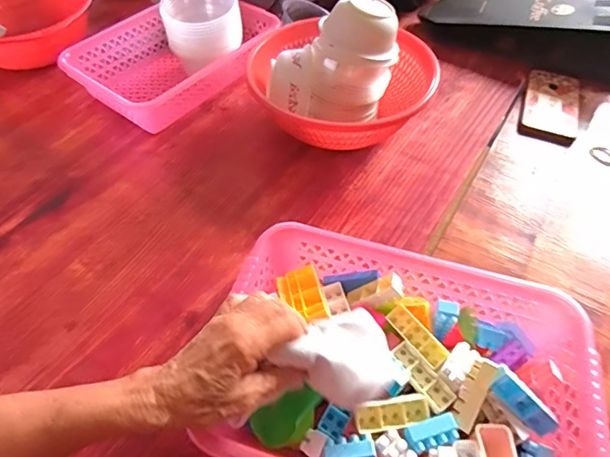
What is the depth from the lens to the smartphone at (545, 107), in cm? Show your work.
Edge pixels: (560, 74), (545, 140)
True size across the line of sight ≈ 10.4 cm
Apparent size = √((560 - 545)² + (140 - 74)²) = 68 px
Focal length ≈ 470 px
Distance from the camera = focal length × true size / apparent size = 470 × 10.4 / 68 = 71.9 cm
